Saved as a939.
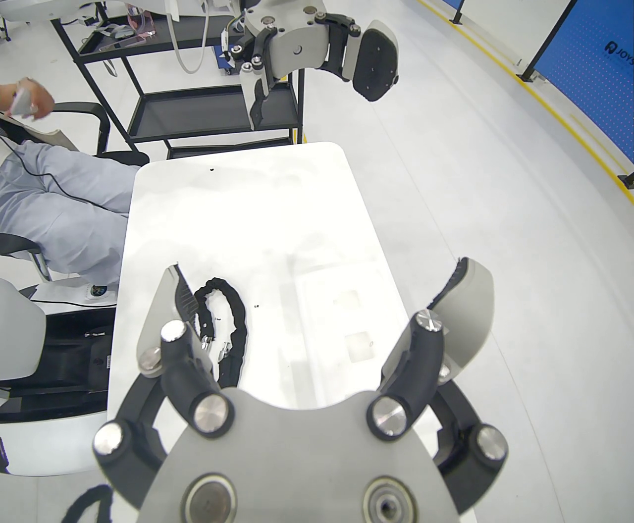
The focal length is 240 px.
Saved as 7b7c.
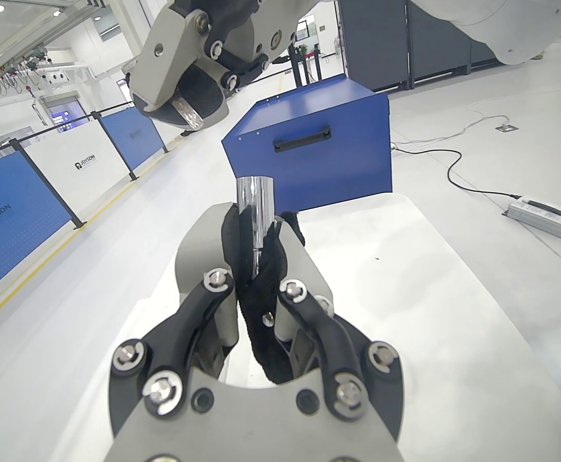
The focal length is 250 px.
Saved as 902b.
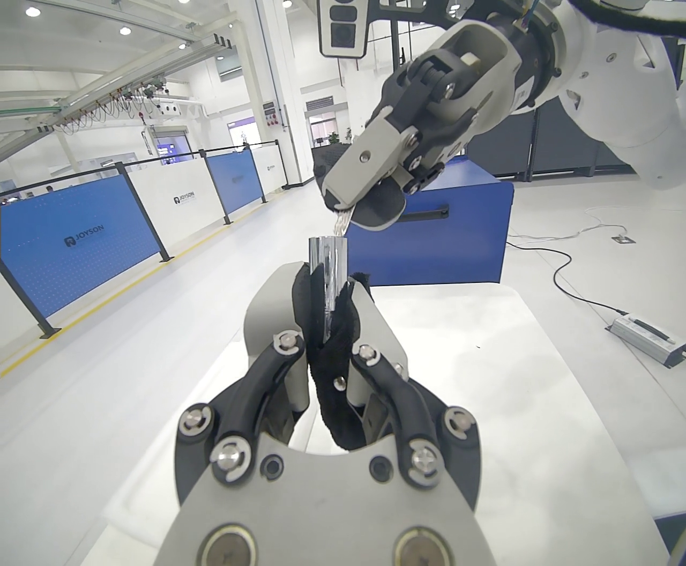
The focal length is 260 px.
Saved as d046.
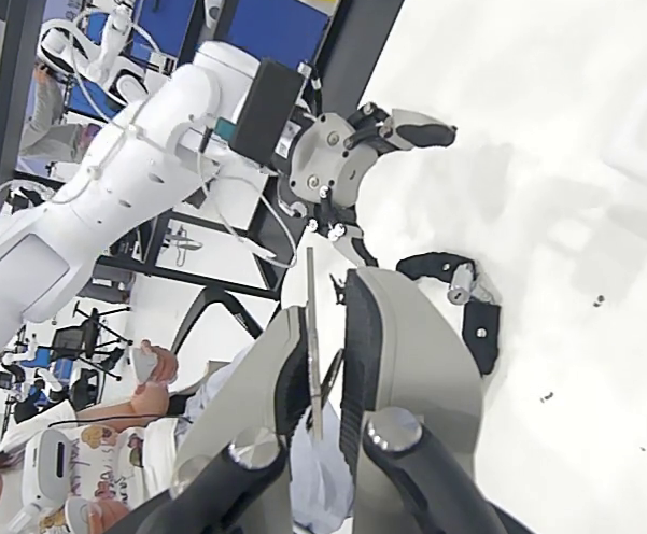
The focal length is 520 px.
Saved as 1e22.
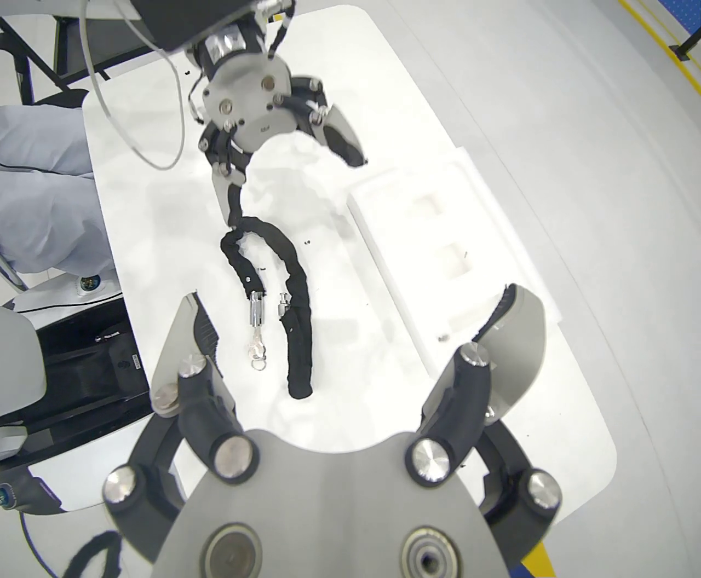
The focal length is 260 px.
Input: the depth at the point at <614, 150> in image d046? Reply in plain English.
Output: Relative to the camera, the point at <614, 150> in image d046 sits at a depth of 33.6cm.
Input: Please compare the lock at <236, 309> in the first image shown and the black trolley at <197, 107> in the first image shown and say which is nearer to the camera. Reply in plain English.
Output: Checking the lock at <236, 309> in the first image shown against the black trolley at <197, 107> in the first image shown, the one with less depth is the lock.
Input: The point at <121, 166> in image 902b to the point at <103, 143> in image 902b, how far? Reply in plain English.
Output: A straight line from the point at <121, 166> in image 902b to the point at <103, 143> in image 902b would be 289.6cm long.
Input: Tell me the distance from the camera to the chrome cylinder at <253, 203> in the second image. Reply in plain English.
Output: The depth of the chrome cylinder at <253, 203> in the second image is 12.3cm.
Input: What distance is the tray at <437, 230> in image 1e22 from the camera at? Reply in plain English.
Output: Seen from the camera, the tray at <437, 230> in image 1e22 lies at a depth of 39.7cm.
